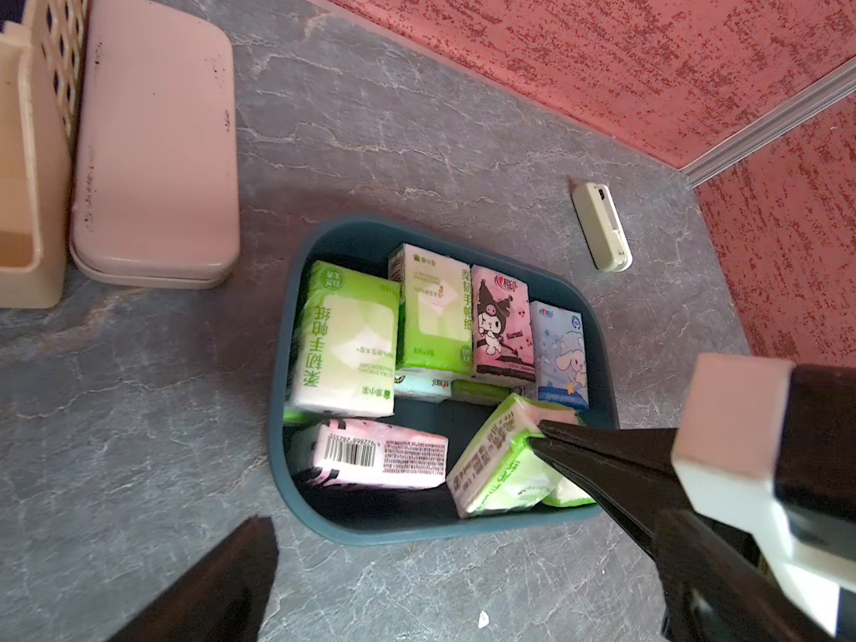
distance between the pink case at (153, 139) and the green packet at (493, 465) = 0.243 m
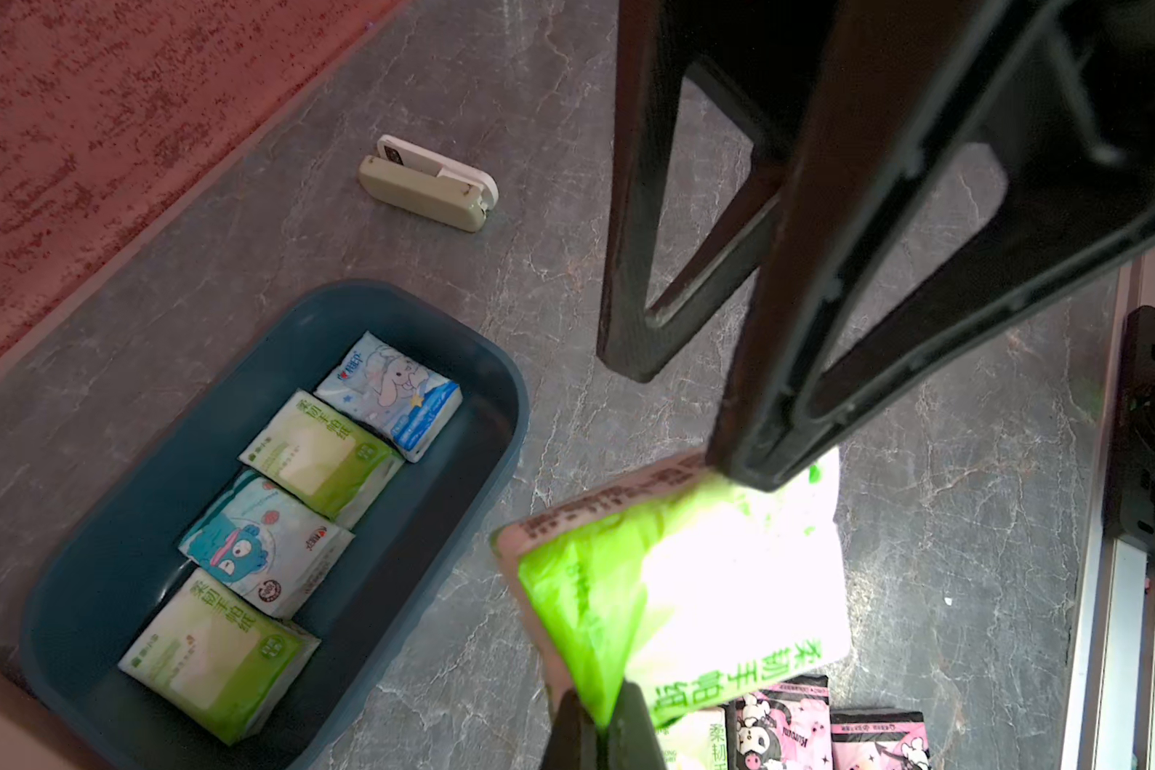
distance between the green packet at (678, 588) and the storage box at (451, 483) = 0.262 m
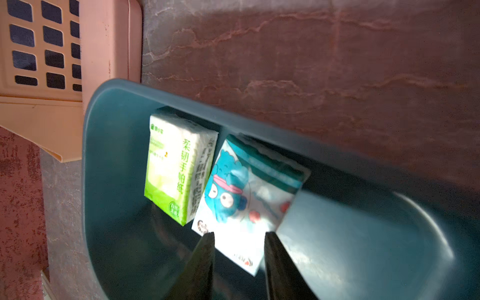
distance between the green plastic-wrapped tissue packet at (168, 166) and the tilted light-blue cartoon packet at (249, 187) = 0.069 m
